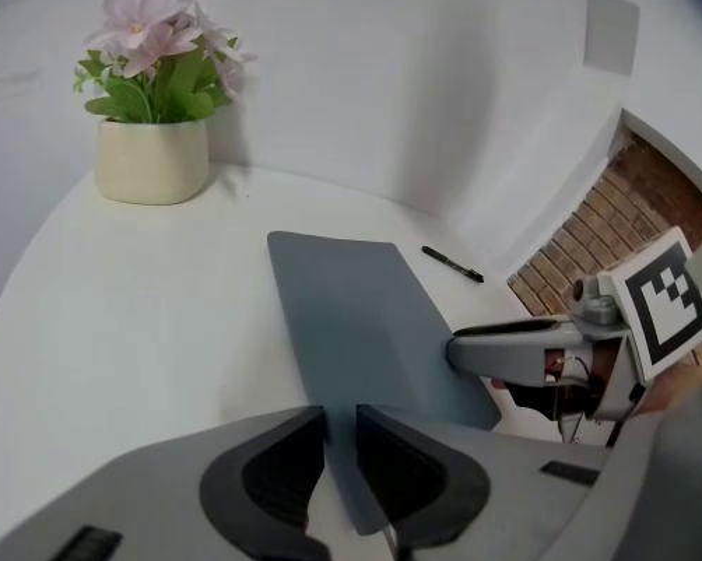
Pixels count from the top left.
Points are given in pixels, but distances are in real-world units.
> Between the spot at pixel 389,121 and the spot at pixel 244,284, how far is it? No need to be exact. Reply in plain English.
The distance from the spot at pixel 244,284 to the spot at pixel 389,121 is 38cm.
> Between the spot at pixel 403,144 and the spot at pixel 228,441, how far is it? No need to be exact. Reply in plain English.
The distance from the spot at pixel 228,441 to the spot at pixel 403,144 is 49cm.
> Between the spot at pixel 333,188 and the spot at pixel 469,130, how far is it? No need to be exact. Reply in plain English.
The distance from the spot at pixel 469,130 to the spot at pixel 333,188 is 35cm.
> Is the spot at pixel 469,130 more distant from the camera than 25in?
No.
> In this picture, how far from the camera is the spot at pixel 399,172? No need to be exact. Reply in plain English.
The depth of the spot at pixel 399,172 is 43cm.
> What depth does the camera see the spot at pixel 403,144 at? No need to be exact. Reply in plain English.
The spot at pixel 403,144 is at a depth of 38cm.
